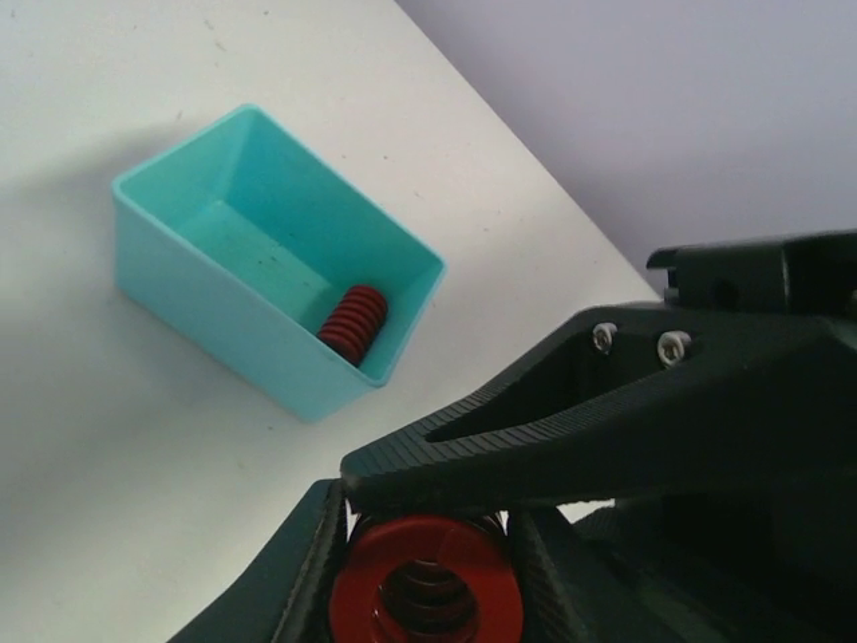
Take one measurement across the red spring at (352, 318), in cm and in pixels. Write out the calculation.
Actual span: about 2.8 cm
Edge pixels: (337, 307), (376, 335)
Span in pixels = sqrt((376 - 337)^2 + (335 - 307)^2) = 48 px
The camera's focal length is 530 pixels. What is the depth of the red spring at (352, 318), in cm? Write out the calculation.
Distance from the camera = focal length * actual span / span in pixels = 530 * 2.8 / 48 = 30.9 cm
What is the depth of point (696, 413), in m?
0.072
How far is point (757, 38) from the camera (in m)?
0.499
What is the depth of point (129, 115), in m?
0.320
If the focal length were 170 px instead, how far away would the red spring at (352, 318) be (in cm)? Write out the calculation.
Distance from the camera = focal length * actual span / span in pixels = 170 * 2.8 / 48 = 9.9 cm
